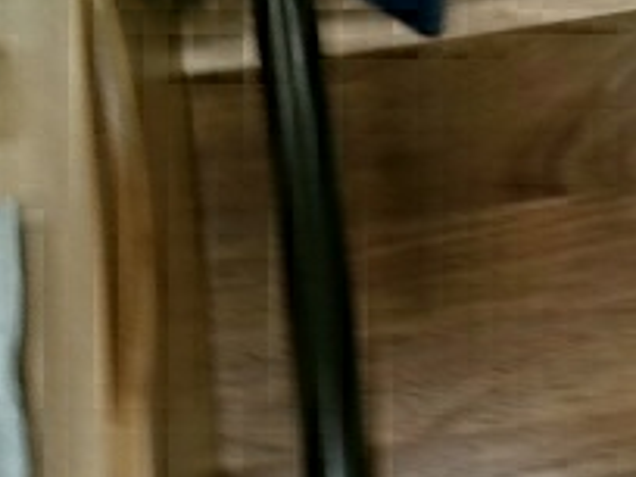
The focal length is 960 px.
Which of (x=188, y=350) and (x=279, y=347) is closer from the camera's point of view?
(x=188, y=350)

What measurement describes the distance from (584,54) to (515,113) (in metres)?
0.038

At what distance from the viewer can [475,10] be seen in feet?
1.286

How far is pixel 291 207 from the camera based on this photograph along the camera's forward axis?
30.8 centimetres

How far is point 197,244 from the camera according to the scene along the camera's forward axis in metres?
0.376

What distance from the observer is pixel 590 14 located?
0.385 metres

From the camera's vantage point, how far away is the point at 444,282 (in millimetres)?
368

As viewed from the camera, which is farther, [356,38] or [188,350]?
[356,38]

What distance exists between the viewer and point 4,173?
1.249 feet

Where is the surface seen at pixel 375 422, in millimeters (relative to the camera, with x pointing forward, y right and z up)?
(359, 21, -69)

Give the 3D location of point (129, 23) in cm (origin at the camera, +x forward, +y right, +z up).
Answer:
(31.8, -5.9, 6.8)

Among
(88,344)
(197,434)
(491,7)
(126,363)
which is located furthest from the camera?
(491,7)

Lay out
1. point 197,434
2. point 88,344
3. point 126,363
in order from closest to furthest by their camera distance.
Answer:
point 126,363 < point 197,434 < point 88,344

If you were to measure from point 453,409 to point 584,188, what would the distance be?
0.330 feet

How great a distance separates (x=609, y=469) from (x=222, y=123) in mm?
201

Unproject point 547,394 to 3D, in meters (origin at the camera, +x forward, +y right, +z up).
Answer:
(0.352, 0.086, -0.059)

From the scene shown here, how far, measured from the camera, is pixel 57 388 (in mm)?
359

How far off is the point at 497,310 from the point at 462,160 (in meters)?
0.062

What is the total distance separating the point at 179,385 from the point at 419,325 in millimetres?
98

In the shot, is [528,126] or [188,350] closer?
[188,350]

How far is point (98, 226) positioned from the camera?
284mm

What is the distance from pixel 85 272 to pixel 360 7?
0.150 metres

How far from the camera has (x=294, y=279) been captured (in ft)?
0.995
